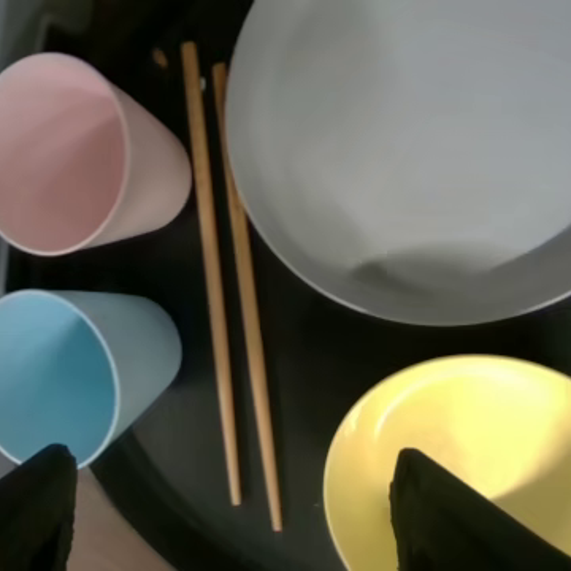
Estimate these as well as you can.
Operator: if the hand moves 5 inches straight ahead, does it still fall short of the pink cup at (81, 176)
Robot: yes
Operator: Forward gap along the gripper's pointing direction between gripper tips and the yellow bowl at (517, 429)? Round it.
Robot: Still 11 centimetres.
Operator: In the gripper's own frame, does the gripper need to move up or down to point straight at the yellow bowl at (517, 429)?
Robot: It's down in the gripper's frame.
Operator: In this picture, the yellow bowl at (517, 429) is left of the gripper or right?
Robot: My answer: right.
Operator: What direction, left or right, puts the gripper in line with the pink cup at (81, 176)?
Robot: Left, as far as I can tell.
